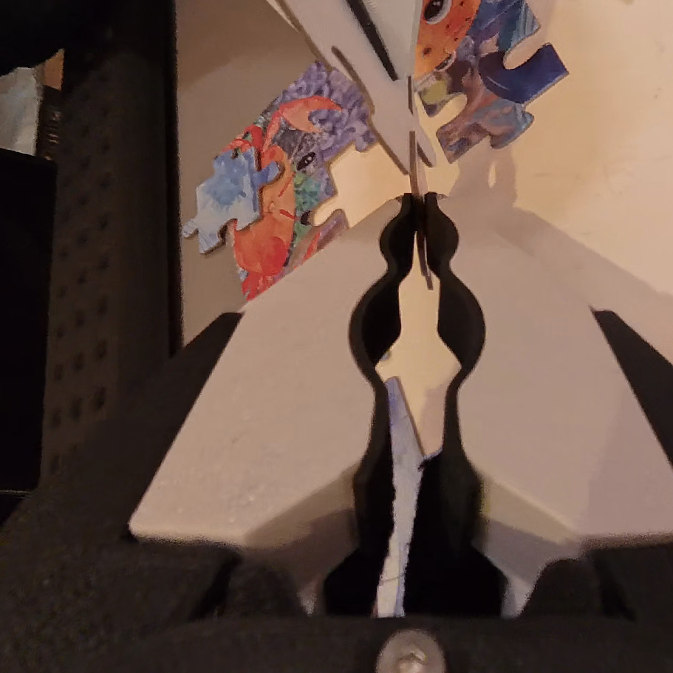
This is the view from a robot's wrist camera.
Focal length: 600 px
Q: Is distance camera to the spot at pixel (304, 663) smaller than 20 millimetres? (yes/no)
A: no
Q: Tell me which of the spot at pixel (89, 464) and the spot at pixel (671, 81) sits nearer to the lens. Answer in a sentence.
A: Comparing the spot at pixel (89, 464) and the spot at pixel (671, 81), the smaller distance from the camera belongs to the spot at pixel (89, 464).
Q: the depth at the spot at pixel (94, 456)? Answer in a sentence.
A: The image puts the spot at pixel (94, 456) at a depth of 79 millimetres.
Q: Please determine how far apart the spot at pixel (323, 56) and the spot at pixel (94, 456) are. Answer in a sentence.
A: From the spot at pixel (323, 56) to the spot at pixel (94, 456) it is 88 millimetres.
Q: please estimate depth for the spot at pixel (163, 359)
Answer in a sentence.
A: Along the camera's viewing axis, the spot at pixel (163, 359) is 278 millimetres out.
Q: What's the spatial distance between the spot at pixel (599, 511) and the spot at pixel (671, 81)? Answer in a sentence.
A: The spot at pixel (671, 81) lies at a distance from the spot at pixel (599, 511) of about 128 millimetres.
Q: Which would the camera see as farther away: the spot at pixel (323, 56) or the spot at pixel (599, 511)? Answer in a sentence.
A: For the spot at pixel (323, 56) versus the spot at pixel (599, 511), the deeper object is the spot at pixel (323, 56).
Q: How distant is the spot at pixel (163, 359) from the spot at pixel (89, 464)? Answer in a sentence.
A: From the spot at pixel (89, 464) to the spot at pixel (163, 359) it is 205 millimetres.
